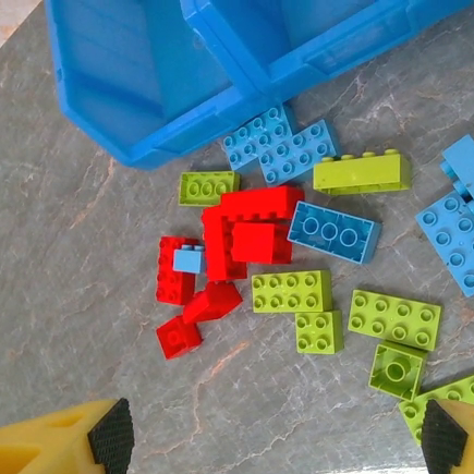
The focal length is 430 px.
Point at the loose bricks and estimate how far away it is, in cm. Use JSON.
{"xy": [292, 292], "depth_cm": 33.9}
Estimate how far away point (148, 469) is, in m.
0.444
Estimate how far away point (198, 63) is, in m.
0.412
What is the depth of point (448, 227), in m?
0.278
